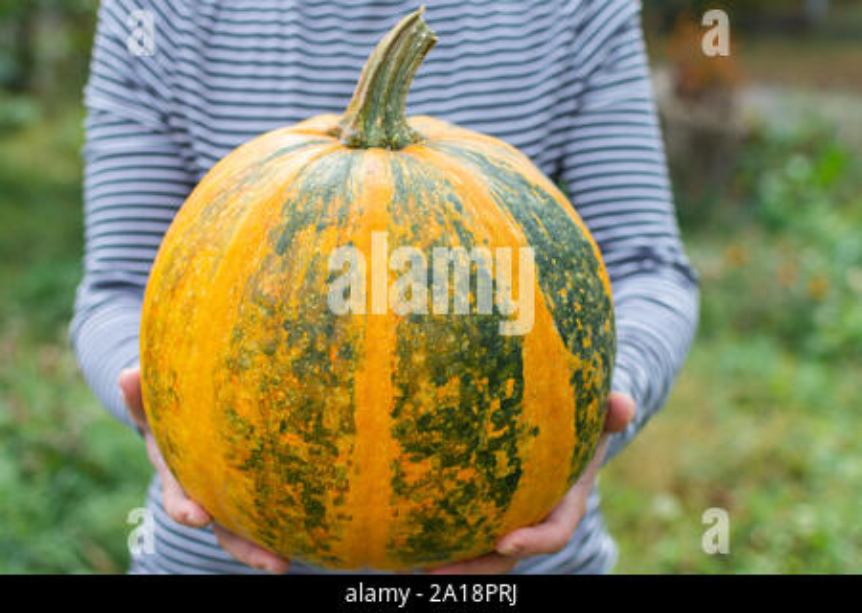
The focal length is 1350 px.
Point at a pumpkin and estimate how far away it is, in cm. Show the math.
Location: (374, 374)
Edge pixels: (382, 41), (382, 566)
Apparent size = 566 - 41 = 525 px
Physical size ≈ 30.9 cm
Distance from the camera = focal length * physical size / apparent size = 1350 * 30.9 / 525 = 79.5 cm
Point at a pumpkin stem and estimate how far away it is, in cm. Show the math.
Location: (387, 89)
Edge pixels: (362, 148), (422, 6)
Apparent size = sqrt((422 - 362)^2 + (148 - 6)^2) = 154 px
Physical size ≈ 9.3 cm
Distance from the camera = focal length * physical size / apparent size = 1350 * 9.3 / 154 = 81.5 cm
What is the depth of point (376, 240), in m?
0.77
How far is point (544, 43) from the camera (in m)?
0.98
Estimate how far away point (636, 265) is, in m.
0.99
